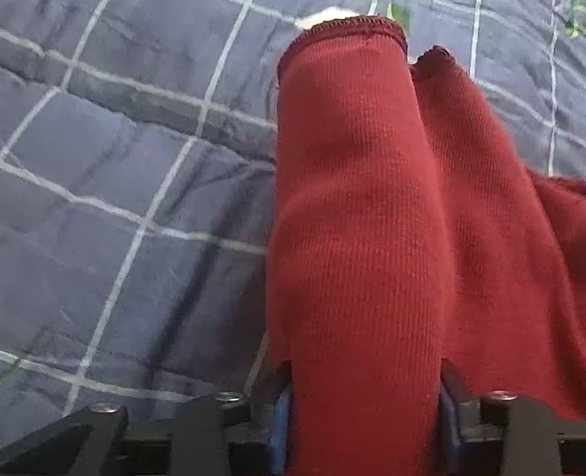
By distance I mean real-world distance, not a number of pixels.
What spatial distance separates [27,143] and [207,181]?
0.08m

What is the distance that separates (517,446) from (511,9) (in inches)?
14.37

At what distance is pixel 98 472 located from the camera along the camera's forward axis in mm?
76

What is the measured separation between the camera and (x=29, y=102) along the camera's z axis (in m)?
0.23

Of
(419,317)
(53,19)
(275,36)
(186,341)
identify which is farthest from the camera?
(275,36)

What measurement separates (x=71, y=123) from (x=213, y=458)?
188mm

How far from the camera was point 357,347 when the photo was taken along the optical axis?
129 millimetres

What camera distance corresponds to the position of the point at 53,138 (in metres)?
0.22

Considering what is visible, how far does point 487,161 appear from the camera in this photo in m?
0.20

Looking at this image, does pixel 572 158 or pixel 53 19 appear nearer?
pixel 53 19

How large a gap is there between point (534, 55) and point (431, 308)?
0.29 m

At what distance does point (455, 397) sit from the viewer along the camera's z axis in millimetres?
114

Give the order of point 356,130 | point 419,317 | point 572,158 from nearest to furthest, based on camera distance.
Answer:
point 419,317 → point 356,130 → point 572,158

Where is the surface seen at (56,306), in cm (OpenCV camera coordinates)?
(-8.9, 2.5, 19.8)

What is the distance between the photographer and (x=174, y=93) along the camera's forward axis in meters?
0.25

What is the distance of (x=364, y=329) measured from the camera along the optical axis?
0.429 ft

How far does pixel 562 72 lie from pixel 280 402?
1.144ft

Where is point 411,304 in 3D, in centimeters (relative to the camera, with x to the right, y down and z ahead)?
(2.8, 1.6, 13.3)

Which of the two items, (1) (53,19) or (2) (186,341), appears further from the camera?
(1) (53,19)

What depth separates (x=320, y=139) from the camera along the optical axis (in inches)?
6.46

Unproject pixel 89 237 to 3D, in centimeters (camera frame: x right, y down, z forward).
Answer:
(-8.0, 0.0, 21.3)

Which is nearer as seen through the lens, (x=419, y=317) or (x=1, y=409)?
(x=419, y=317)

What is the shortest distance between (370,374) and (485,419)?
3.1 centimetres
